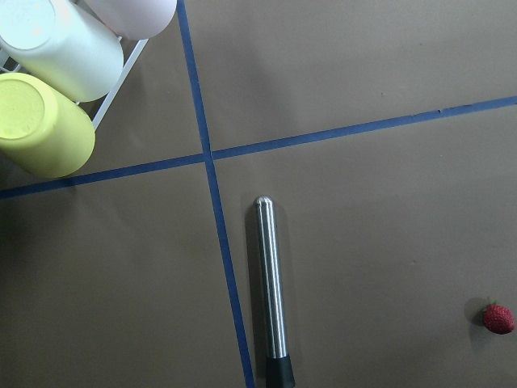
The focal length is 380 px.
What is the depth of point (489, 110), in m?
0.421
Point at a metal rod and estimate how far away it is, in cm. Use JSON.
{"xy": [271, 280], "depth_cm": 40.5}
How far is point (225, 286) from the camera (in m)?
0.421
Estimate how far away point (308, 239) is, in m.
0.421
